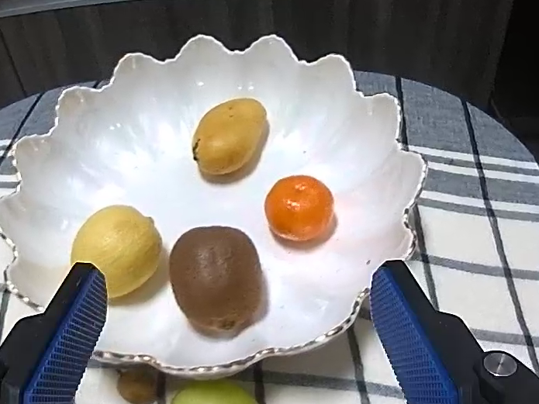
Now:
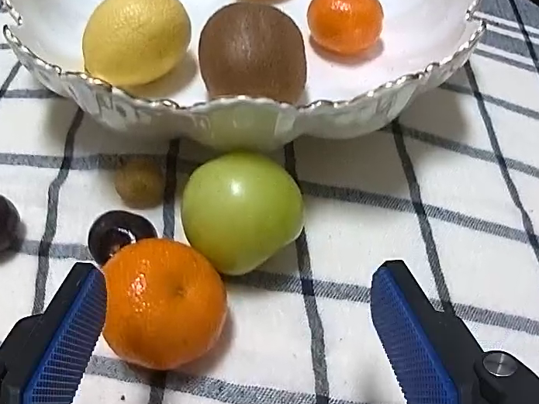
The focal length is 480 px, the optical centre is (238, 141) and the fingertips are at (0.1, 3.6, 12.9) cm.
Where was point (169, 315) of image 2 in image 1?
out of view
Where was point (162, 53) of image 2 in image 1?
[138, 275]
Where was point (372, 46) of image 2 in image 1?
[325, 229]
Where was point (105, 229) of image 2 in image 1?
out of view
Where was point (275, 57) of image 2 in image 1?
[234, 286]
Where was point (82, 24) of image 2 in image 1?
[69, 238]
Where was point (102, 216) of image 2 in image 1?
out of view
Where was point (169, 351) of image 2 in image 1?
out of view
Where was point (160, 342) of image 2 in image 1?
out of view
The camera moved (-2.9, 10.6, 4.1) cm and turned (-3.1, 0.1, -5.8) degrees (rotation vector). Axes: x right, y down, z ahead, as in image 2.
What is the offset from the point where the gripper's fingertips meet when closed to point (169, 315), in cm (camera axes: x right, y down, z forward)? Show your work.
Match in image 1: out of view, so can't triangulate
Estimated depth ≈ 14.7 cm
Right of the camera ≈ -2.2 cm
Down from the camera ≈ 5.6 cm
Offset = (right, down, depth) - fingertips = (-2.2, 5.6, 14.7) - (0.1, 3.6, 12.9) = (-2.3, 2.0, 1.8) cm
Between the fingers? no
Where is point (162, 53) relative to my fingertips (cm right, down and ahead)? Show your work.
Match in image 1: (138, 275)
Lens distortion: small
With the camera's turn undone = (138, 275) rotated by (3.1, -0.1, 5.8) degrees = (127, 237)
Disparity in y = 237 - 53 = 184 px
Pixels from centre = 237 - 141 = 96 px
Depth = (focal length × move down - pixels from centre × move ahead) / disparity = (480 × 10.6 - 96 × 4.1) / 184 = (5088 - 393.6) / 184 = 4694.4 / 184 = 25.5 cm
Right of the camera = (x - centre x) × depth / focal length = (162 - 238) × 25.5 / 480 = -4.0 cm
Down from the camera = (y - centre y) × depth / focal length = (53 - 141) × 25.5 / 480 = -4.7 cm
Offset = (right, down, depth) - fingertips = (-4.0, -4.7, 25.5) - (0.1, 3.6, 12.9) = (-4.1, -8.3, 12.6) cm
Between the fingers? no
